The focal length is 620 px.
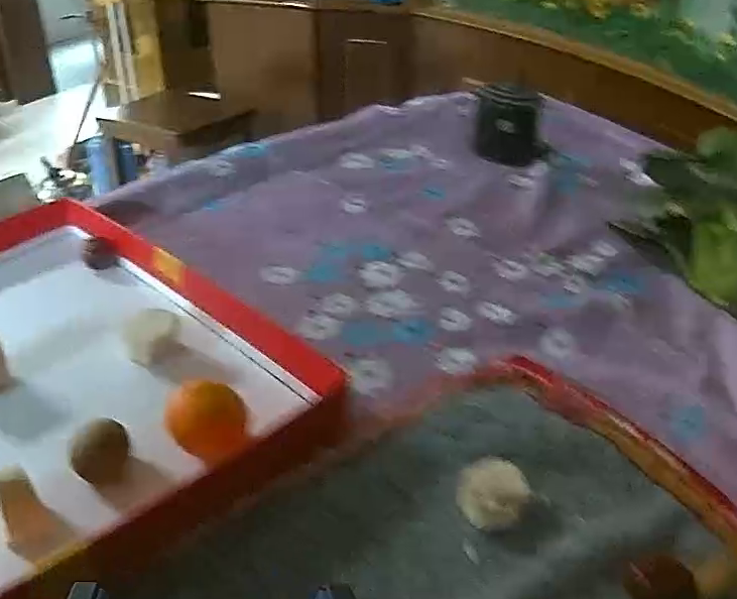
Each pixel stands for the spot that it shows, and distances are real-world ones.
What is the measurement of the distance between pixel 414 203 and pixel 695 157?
0.682ft

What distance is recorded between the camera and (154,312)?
28.9cm

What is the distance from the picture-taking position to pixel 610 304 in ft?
1.223

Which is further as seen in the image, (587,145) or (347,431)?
(587,145)

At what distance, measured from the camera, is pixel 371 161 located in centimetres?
51.7

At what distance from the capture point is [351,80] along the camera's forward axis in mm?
1545

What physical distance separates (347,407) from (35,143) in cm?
291.7

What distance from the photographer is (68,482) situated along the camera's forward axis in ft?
0.717

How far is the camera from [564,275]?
394 millimetres

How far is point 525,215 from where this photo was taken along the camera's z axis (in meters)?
0.459

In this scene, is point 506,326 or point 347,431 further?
point 506,326

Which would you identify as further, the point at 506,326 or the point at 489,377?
the point at 506,326

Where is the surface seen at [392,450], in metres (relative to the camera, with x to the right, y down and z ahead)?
(0.011, 0.062, 0.254)

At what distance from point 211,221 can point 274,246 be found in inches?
2.24

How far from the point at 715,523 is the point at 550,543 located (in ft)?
0.281

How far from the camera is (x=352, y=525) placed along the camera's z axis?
0.222 metres

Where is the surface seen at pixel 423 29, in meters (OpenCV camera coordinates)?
(0.169, -0.665, 1.436)

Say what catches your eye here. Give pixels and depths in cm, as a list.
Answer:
- brown kiwi (101, 451): 21.4 cm
- dark red fruit (98, 252): 34.8 cm
- red-rimmed white tray (247, 330): 29.2 cm
- grey felt mat (398, 536): 22.0 cm
